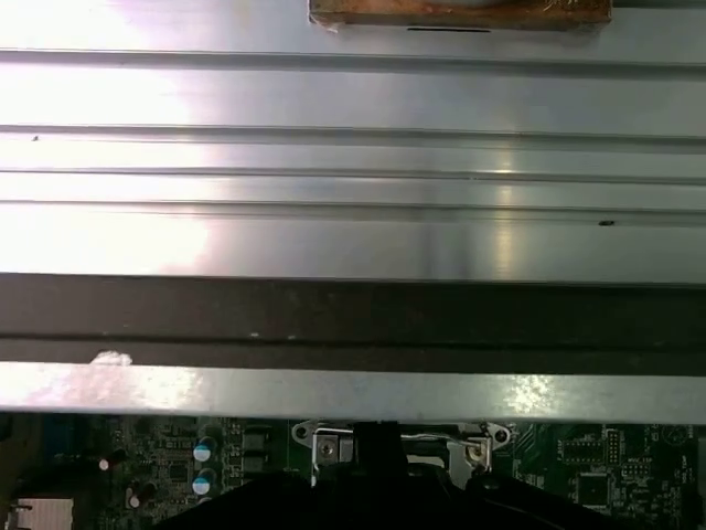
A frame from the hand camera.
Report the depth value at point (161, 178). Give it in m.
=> About 0.238 m.
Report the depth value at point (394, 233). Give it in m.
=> About 0.238 m.
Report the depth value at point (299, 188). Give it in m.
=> About 0.238 m.
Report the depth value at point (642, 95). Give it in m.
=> About 0.234 m.
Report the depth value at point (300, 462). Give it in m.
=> About 0.205 m.
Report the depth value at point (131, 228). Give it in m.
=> About 0.238 m.
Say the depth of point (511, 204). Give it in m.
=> Estimated at 0.236 m.
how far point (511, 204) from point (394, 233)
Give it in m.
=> Looks like 0.065 m.
